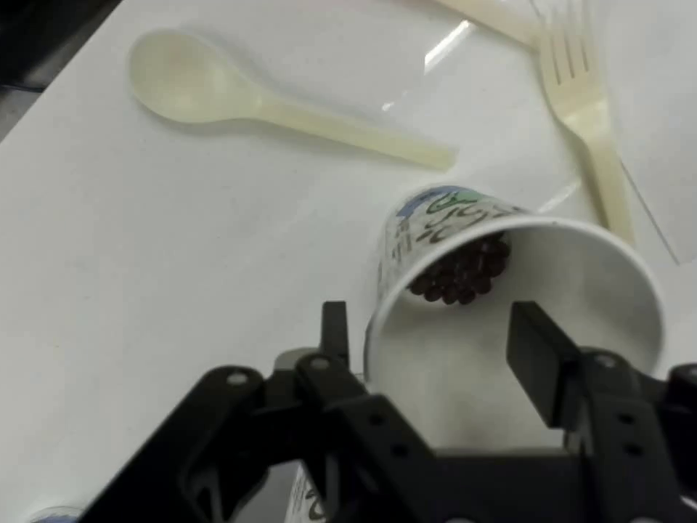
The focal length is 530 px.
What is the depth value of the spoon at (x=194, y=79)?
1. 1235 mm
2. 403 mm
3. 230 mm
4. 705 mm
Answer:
3
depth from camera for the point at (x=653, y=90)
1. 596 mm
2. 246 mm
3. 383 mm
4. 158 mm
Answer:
2
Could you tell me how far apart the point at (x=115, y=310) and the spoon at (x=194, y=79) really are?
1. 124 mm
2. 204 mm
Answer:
1
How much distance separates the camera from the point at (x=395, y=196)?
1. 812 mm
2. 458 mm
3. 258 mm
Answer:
3
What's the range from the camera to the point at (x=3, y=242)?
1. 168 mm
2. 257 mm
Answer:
2
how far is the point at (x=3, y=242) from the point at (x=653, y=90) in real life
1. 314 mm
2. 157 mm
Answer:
1
